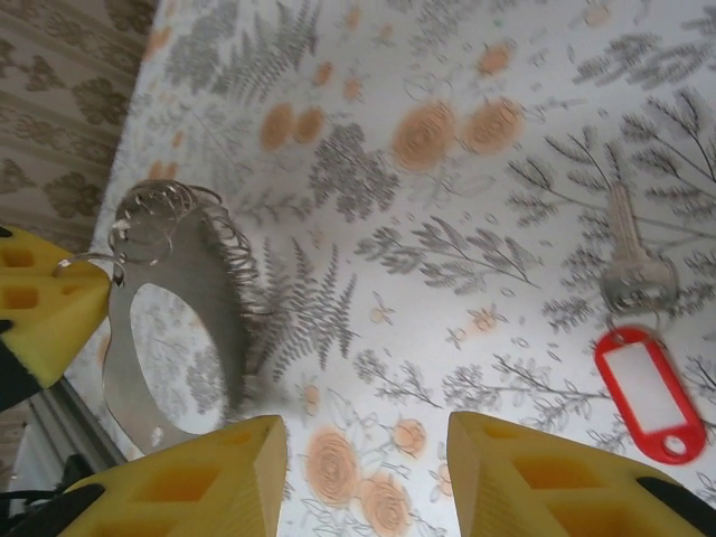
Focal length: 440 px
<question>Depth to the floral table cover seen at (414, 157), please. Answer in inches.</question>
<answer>9.8in</answer>
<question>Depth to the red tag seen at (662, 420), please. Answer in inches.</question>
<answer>6.0in</answer>
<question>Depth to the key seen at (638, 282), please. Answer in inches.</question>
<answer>6.5in</answer>
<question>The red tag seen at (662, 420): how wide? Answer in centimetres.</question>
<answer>2.2cm</answer>
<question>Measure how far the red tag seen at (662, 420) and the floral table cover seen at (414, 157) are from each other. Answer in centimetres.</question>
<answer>17.0cm</answer>
